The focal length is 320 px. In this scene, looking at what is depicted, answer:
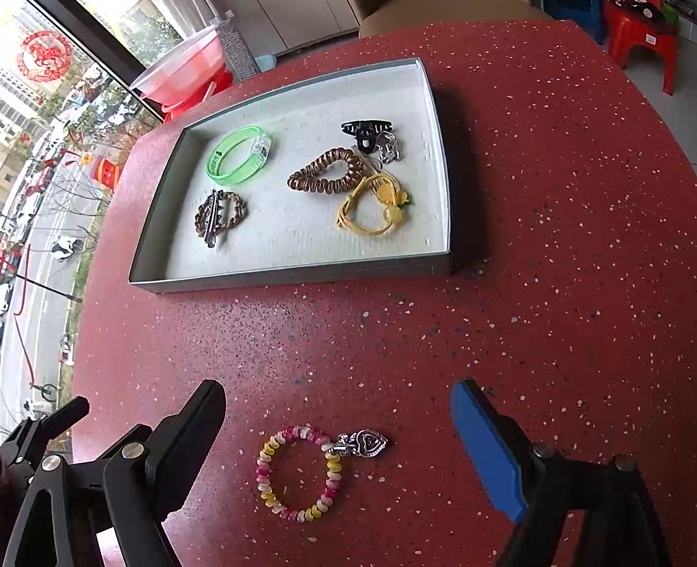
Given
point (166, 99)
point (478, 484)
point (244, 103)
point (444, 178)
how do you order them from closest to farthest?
point (478, 484)
point (444, 178)
point (244, 103)
point (166, 99)

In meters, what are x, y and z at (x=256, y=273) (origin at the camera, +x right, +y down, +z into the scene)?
(-0.064, -0.007, 0.217)

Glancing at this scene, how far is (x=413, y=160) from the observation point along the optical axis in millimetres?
245

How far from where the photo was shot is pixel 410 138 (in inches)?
10.02

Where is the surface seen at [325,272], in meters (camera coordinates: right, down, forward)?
(-0.015, -0.007, 0.209)

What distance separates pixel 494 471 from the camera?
73mm

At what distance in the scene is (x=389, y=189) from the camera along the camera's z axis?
0.233 m

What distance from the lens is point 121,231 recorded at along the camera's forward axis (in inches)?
14.49

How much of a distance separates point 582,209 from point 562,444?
16.5 cm

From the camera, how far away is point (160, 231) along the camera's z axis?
306 millimetres

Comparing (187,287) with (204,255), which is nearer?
(187,287)

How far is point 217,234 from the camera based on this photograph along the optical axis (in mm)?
285

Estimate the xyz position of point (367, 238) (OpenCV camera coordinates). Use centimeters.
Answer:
(1.4, -3.3, 23.3)

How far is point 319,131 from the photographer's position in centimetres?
29.0

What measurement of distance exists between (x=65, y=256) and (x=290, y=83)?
3008mm

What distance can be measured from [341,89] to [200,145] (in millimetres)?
197

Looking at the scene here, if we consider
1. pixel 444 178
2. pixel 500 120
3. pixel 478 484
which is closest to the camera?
pixel 478 484

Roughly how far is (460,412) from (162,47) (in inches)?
70.37

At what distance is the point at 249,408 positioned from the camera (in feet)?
0.720

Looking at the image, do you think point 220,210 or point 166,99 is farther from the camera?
point 166,99

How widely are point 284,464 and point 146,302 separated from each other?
229 millimetres

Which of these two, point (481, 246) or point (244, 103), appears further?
point (244, 103)

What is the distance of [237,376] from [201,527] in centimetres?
14.6
